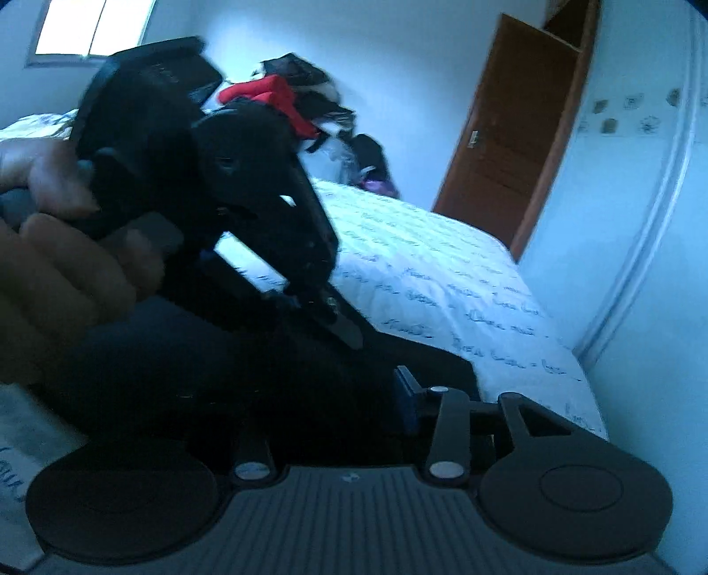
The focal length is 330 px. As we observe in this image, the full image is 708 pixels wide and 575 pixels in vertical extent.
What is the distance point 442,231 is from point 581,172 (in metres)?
0.81

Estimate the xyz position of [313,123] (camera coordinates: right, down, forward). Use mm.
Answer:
(-262, -1147, 1918)

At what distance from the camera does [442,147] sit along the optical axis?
87.13 inches

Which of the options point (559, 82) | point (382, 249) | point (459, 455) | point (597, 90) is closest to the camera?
point (459, 455)

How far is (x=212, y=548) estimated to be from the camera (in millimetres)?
36

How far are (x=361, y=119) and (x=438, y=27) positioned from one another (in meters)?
0.99

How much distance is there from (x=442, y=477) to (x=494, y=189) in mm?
2489

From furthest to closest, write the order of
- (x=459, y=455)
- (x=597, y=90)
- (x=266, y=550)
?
(x=597, y=90)
(x=459, y=455)
(x=266, y=550)

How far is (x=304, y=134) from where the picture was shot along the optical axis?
1.90 metres

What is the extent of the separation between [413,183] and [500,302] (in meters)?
2.15

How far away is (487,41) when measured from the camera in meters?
1.77

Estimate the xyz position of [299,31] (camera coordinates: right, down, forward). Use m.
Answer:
(-0.435, -2.147, 1.965)

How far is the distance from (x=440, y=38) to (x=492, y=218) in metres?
1.46

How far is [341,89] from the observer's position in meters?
2.15

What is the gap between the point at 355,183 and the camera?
214.6 cm

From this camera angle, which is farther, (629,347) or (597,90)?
(597,90)

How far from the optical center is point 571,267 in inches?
36.79

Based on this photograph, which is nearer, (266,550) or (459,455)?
(266,550)

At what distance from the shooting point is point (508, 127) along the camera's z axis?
1960 millimetres

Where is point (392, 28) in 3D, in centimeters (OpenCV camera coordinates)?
(29.1, -205.5, 185.8)

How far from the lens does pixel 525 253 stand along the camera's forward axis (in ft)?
4.37

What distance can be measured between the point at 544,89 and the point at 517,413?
2665 millimetres
